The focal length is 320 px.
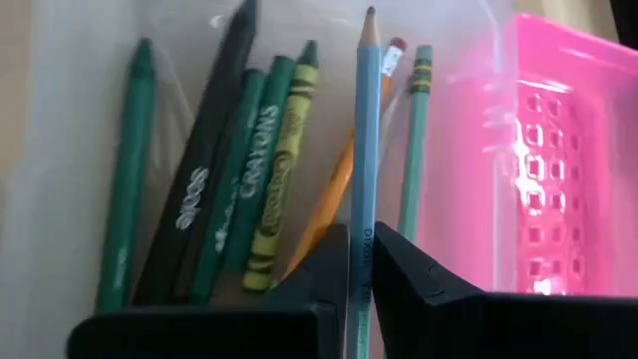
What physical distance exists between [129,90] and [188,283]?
0.062 meters

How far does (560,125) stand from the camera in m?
0.173

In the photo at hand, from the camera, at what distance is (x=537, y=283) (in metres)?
0.162

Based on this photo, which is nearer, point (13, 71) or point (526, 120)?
point (13, 71)

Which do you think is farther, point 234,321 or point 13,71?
point 13,71

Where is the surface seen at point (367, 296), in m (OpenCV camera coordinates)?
(0.011, 0.031, 0.086)

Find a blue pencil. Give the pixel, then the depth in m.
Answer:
(364, 119), 0.086 m

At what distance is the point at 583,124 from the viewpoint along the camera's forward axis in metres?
0.182

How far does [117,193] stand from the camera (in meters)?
0.094

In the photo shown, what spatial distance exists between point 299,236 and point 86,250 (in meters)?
0.066

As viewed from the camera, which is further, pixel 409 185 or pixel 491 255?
pixel 491 255

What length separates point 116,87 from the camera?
0.101 meters

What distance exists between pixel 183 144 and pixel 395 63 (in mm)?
87

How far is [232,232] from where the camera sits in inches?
3.81

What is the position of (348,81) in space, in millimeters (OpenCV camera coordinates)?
(9, -40, 131)

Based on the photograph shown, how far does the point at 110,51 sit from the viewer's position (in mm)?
101

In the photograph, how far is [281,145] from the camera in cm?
10.1

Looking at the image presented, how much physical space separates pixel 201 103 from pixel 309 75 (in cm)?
3.5
